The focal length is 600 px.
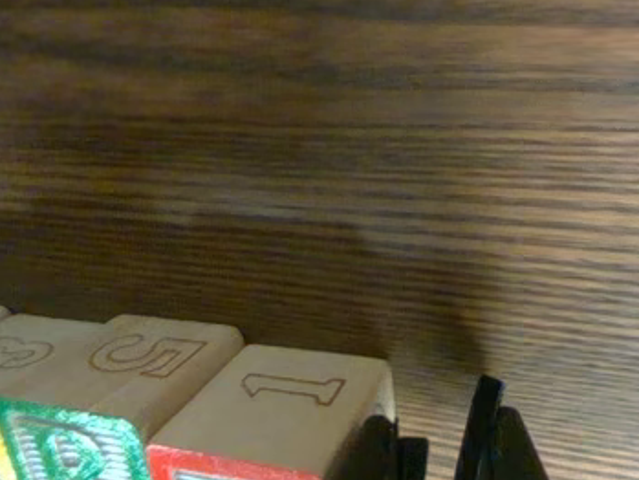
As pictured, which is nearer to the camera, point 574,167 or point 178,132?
point 574,167

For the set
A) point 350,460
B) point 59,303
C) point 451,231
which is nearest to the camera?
point 350,460

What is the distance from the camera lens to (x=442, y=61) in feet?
0.283

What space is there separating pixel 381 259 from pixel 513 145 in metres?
0.030

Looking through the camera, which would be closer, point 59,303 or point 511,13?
point 511,13

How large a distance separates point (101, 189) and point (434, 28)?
0.237 ft

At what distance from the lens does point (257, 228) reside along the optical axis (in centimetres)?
11.0

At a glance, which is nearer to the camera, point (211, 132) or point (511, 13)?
point (511, 13)

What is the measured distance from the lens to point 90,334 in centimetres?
12.6

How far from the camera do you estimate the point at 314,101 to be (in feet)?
0.318

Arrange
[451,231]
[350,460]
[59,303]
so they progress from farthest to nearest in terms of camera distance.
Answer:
[59,303], [451,231], [350,460]

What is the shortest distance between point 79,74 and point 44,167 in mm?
22

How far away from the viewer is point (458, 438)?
108 mm

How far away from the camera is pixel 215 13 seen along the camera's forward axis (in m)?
0.099

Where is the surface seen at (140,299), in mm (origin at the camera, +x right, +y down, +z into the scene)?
(-36, 12, 128)

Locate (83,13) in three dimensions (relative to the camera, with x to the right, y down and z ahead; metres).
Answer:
(-0.041, -0.040, 0.110)

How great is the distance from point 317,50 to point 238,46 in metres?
0.014

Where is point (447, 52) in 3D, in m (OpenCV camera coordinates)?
(0.019, -0.028, 0.086)

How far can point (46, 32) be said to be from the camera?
115mm

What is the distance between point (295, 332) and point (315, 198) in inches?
1.08

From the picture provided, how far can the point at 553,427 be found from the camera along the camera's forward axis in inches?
3.90

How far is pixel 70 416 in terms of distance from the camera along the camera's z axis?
10.2cm
